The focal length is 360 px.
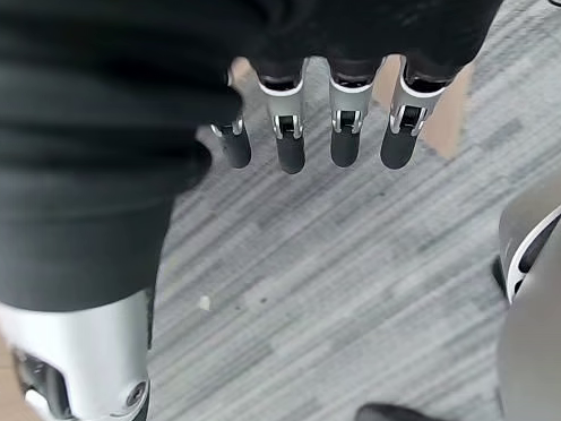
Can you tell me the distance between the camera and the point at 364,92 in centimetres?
14.0

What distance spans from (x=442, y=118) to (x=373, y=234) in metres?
0.22

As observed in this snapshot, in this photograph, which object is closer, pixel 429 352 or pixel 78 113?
pixel 78 113

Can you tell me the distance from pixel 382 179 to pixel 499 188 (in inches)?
7.09

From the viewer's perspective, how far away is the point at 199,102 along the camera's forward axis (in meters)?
0.06

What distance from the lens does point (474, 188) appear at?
0.60 meters

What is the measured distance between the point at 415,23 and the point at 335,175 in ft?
1.98

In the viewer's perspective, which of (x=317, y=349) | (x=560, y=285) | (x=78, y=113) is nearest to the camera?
(x=78, y=113)

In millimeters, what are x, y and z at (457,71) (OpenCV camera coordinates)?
(52, -41, 113)

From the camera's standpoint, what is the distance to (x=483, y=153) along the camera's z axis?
60.8cm

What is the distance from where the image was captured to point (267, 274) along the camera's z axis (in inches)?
26.76

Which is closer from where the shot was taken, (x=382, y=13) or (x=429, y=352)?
(x=382, y=13)

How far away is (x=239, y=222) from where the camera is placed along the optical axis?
0.72 metres

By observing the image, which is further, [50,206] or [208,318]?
[208,318]

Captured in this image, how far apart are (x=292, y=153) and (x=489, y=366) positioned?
0.55 metres

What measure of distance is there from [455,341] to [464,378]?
5.8 cm

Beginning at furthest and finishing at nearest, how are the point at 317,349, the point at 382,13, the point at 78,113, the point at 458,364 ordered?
the point at 317,349 > the point at 458,364 > the point at 382,13 > the point at 78,113

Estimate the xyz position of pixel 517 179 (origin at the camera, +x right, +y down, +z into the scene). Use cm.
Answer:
(37.5, -4.8, 58.5)

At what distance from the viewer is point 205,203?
2.459 feet

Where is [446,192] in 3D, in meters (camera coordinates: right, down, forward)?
(0.276, -0.028, 0.612)

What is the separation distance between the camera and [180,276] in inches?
29.02

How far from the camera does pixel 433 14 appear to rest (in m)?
0.07

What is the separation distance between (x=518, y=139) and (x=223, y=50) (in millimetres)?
665
